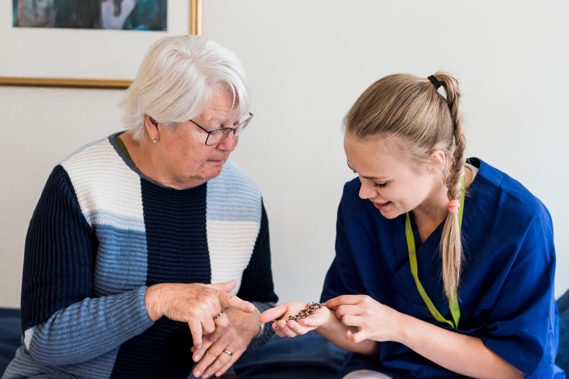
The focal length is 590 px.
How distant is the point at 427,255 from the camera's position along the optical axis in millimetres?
1285

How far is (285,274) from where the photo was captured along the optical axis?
2080 millimetres

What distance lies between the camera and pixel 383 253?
134 centimetres

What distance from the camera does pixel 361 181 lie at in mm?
1290

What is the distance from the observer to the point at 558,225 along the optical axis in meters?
2.01

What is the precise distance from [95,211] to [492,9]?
1397mm

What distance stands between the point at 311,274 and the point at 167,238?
2.62 ft

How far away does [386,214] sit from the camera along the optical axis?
125 cm

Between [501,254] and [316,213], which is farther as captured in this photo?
[316,213]

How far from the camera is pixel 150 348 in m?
1.36

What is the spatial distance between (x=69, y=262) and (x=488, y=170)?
0.93 meters

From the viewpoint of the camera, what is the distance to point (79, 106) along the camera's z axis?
195 cm

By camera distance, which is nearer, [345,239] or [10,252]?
[345,239]

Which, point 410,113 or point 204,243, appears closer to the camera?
point 410,113

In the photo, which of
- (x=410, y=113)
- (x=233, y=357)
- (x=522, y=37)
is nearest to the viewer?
(x=410, y=113)

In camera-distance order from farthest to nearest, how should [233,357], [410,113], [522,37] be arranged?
[522,37] → [233,357] → [410,113]

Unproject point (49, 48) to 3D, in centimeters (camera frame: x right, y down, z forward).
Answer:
(-75, -45, 191)

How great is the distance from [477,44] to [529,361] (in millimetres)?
1125

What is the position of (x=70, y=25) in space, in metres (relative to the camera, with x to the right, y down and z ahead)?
(-0.68, -0.52, 1.89)

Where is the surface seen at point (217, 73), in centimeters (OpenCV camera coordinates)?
(-15, -25, 129)

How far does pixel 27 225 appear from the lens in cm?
203

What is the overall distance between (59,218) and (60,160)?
76 centimetres

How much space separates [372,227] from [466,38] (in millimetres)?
900
